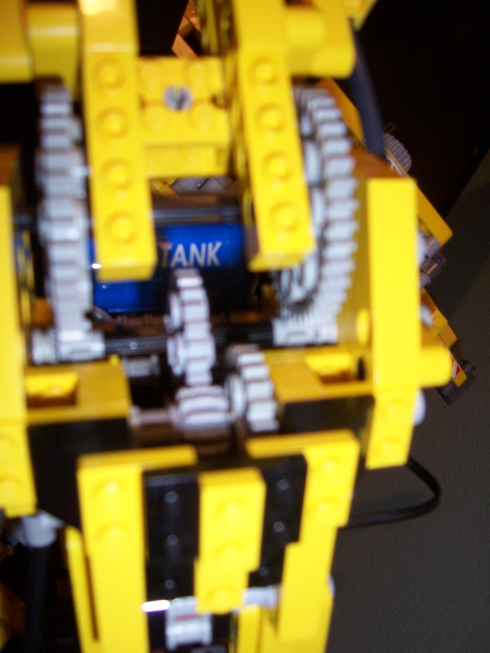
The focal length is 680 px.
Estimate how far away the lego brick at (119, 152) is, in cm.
10.4
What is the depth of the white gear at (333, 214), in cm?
12.3
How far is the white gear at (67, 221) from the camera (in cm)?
11.5
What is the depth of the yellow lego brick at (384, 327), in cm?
12.3
